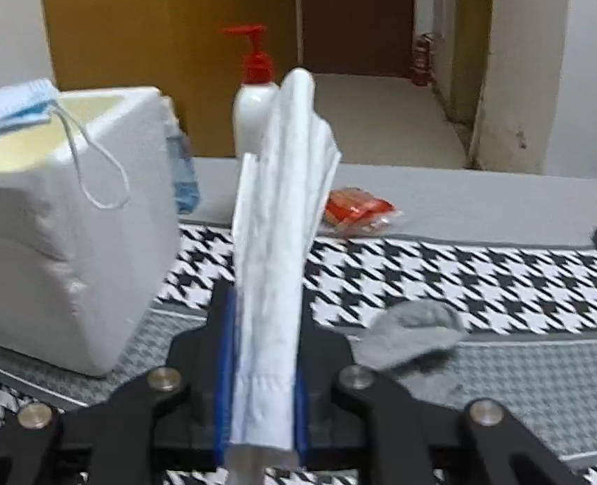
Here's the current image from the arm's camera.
Straight-line distance, the point at (368, 5) to the point at (71, 320)?
A) 223 centimeters
B) 380 centimeters
B
If I'm looking through this camera, how far away is the point at (371, 134)?
A) 258 centimeters
B) 157 centimeters
A
Any idea how far the point at (393, 320) is from the point at (541, 27)?
A) 241 centimeters
B) 139 centimeters
B
Depth reading at the point at (217, 194)?
A) 50 centimeters
B) 72 centimeters
A
dist the point at (14, 262) to the point at (371, 134)?
A) 412 centimeters
B) 253 centimeters
B
